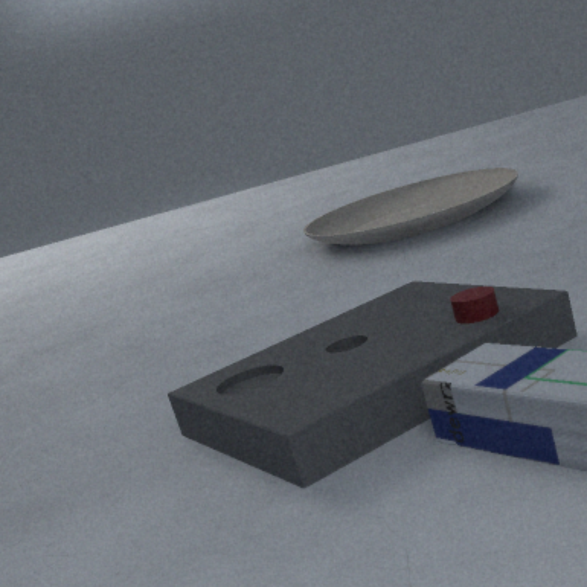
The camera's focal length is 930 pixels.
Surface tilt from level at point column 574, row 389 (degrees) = 1
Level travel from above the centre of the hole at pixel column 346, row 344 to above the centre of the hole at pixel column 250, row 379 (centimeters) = 3.7
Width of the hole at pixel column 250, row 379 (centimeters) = 2.5
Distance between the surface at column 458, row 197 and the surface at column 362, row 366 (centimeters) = 36.8
